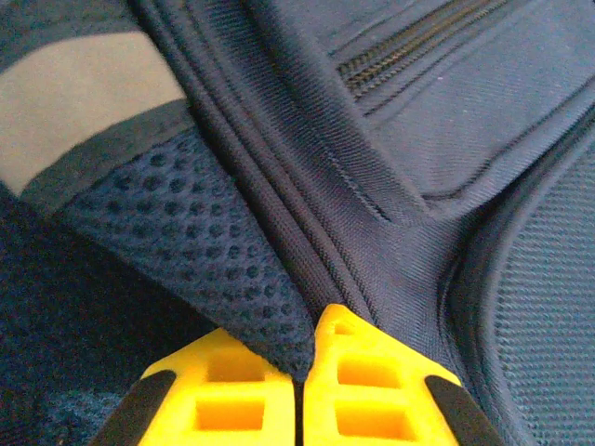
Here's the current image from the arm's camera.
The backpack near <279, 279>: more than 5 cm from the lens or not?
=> Yes.
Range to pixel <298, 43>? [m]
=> It's about 0.083 m away.
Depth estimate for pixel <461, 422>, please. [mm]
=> Roughly 51 mm from the viewpoint.
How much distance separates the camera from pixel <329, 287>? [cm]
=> Approximately 9.7 cm.
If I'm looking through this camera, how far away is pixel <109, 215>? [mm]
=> Roughly 56 mm.
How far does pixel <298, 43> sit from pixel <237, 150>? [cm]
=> Straight line: 2.8 cm.
